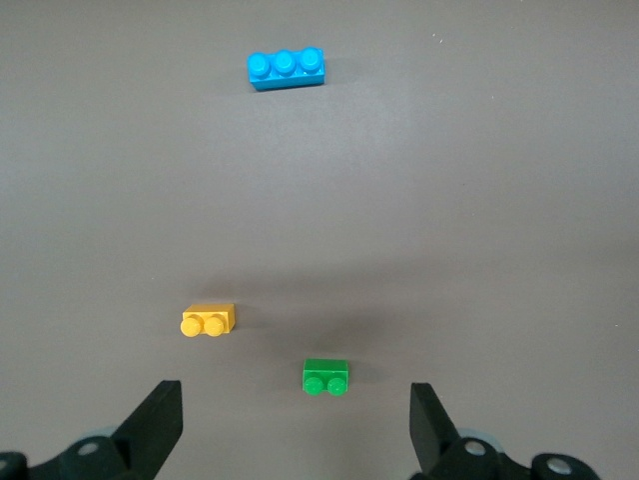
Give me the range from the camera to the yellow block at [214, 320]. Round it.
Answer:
Close to 51 cm.
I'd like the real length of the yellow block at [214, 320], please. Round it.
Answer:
I'd guess 7 cm.
